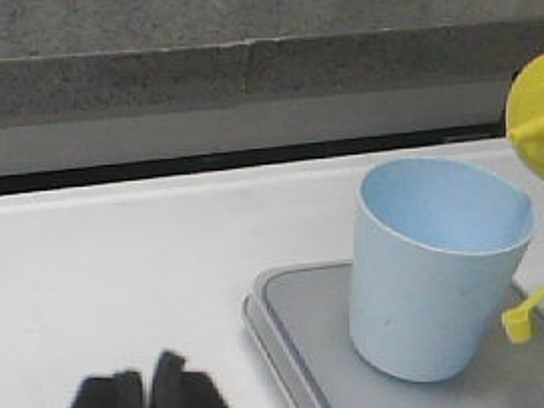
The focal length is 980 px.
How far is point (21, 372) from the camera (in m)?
0.494
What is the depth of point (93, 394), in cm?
11.8
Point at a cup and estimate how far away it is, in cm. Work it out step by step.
Location: (444, 230)
Edge pixels: (428, 380), (450, 160)
Apparent size = sqrt((450 - 428)^2 + (380 - 160)^2) = 221 px
True size: about 10.0 cm
Distance = focal length * true size / apparent size = 980 * 10.0 / 221 = 44.3 cm
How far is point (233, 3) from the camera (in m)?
0.664
